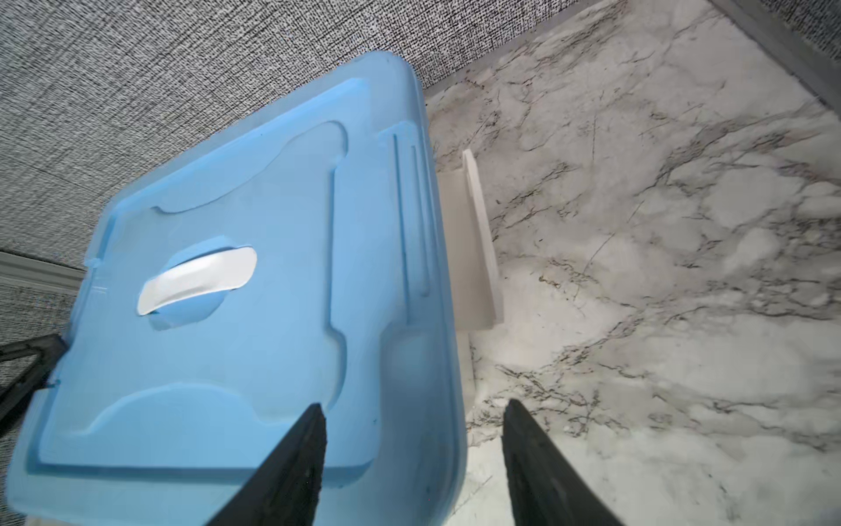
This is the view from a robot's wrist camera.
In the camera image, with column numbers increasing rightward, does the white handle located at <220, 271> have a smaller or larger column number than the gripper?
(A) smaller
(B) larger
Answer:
A
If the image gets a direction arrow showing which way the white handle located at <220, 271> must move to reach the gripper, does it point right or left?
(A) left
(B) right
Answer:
B
